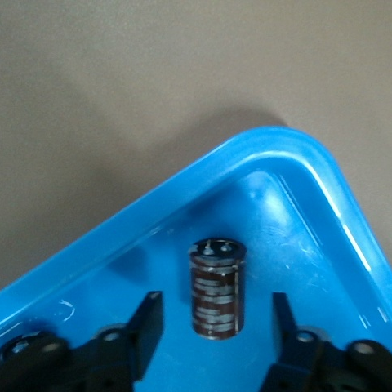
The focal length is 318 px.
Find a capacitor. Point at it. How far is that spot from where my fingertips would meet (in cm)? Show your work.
Where the fingertips would meet: at (216, 319), depth ≈ 16.4 cm
Capacitor: at (217, 285), depth ≈ 14.7 cm
Forward = object depth - fingertip depth = 14.7 - 16.4 = -1.7 cm
Right of the fingertips ≈ 0.2 cm
Down from the fingertips ≈ -2.2 cm
Total distance = sqrt(forward^2 + right^2 + down^2) = sqrt((-1.7)^2 + 0.2^2 + (-2.2)^2) = 2.8 cm
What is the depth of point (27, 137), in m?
0.15
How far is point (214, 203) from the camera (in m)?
0.17
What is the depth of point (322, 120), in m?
0.17
